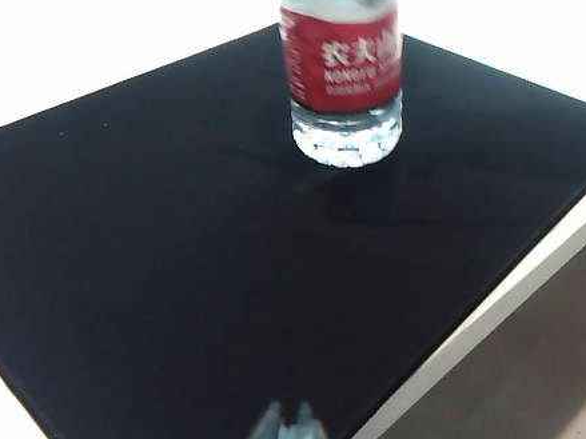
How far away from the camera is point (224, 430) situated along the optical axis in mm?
225

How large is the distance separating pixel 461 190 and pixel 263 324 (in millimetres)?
137

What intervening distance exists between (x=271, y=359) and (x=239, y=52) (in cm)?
27.7

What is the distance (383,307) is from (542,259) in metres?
0.089

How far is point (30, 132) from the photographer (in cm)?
37.2

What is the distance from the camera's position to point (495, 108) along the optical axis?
38.8 centimetres

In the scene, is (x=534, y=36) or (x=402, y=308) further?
(x=534, y=36)

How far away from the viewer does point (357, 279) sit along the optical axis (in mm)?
278

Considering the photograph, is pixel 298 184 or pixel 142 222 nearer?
pixel 142 222

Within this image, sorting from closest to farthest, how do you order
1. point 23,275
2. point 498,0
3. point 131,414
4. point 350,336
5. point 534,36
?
point 131,414 < point 350,336 < point 23,275 < point 534,36 < point 498,0

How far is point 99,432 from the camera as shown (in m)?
0.226

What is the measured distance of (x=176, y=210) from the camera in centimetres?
31.7

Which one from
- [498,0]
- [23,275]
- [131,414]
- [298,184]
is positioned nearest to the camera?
[131,414]

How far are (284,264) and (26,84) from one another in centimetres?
24.9

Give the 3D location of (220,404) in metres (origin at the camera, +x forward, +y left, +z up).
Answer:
(0.233, 0.026, -0.068)

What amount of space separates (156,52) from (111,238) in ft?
0.684

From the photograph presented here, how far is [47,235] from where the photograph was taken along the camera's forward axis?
0.304 metres

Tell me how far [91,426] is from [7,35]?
14.41 inches

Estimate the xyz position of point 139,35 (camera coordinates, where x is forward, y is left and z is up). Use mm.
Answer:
(484, 120, 145)

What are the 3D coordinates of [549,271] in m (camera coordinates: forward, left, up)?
(0.299, -0.129, -0.026)

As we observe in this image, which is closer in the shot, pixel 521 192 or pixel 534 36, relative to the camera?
pixel 521 192

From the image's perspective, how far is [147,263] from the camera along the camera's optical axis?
0.947 feet

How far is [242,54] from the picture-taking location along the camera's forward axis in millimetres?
452
